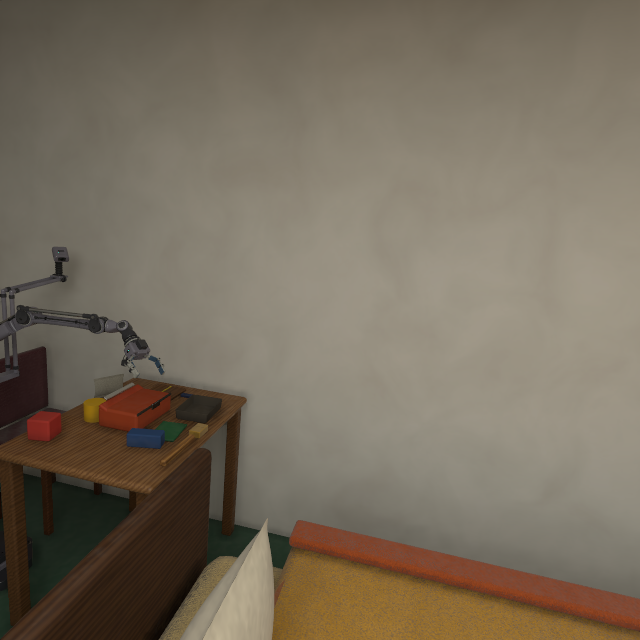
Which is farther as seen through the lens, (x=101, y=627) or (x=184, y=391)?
(x=184, y=391)

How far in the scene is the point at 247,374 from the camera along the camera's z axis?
2260mm

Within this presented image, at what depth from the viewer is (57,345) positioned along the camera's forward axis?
2.484 meters

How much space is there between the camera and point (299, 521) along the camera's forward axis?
1564mm

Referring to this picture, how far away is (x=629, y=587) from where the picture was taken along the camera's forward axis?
6.697 feet

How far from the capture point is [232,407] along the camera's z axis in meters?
2.110

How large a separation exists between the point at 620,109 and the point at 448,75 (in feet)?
2.199

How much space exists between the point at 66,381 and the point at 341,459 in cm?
162.9

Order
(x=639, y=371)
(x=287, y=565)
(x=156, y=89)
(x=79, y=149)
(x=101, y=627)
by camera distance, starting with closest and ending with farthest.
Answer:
(x=101, y=627) → (x=287, y=565) → (x=639, y=371) → (x=156, y=89) → (x=79, y=149)

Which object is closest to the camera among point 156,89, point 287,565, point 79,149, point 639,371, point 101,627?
point 101,627

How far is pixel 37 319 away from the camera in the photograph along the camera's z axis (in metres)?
1.718

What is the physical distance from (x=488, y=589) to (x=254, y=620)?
2.779 feet

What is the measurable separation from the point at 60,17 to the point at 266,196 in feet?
4.363

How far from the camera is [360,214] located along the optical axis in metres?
1.984

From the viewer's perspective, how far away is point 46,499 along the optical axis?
2190 millimetres

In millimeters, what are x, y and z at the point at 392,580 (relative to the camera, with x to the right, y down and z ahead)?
(230, 826, 1392)

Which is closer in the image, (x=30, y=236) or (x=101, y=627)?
(x=101, y=627)

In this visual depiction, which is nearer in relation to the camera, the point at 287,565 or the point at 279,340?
the point at 287,565

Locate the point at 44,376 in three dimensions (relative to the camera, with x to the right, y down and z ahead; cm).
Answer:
(-158.2, 32.4, 252.0)

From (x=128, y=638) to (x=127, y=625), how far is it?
48 millimetres

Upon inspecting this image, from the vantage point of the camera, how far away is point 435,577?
1.390m

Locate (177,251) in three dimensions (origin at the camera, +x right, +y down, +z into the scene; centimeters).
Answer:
(-71.9, -34.6, 221.4)

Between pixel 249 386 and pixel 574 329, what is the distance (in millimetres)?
1537
